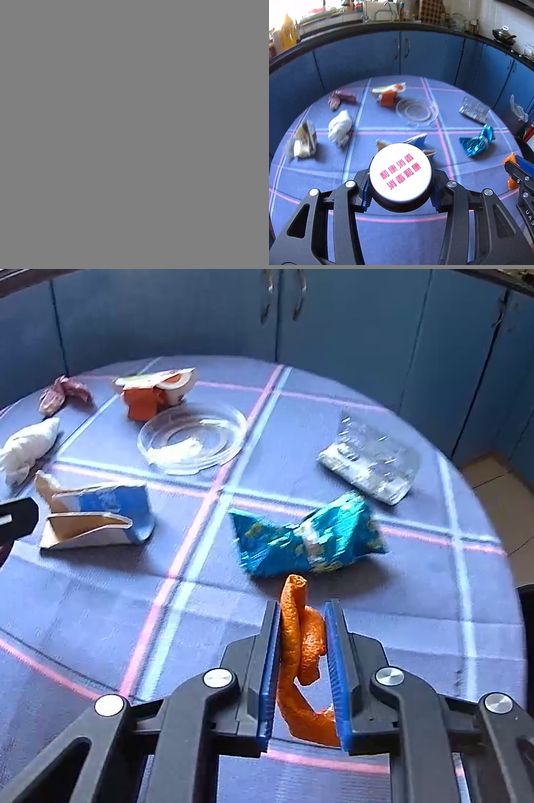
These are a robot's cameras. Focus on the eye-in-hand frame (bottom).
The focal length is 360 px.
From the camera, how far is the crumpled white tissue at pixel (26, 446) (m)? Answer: 0.249 meters.
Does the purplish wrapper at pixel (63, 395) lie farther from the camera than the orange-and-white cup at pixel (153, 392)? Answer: Yes.
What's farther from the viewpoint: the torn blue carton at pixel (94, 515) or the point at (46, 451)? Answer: The point at (46, 451).
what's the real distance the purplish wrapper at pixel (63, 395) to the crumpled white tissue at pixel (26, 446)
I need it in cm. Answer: 12.2 centimeters.
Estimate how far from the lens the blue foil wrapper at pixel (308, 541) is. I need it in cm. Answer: 18.5 centimeters.
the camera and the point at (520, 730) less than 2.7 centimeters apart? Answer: No.
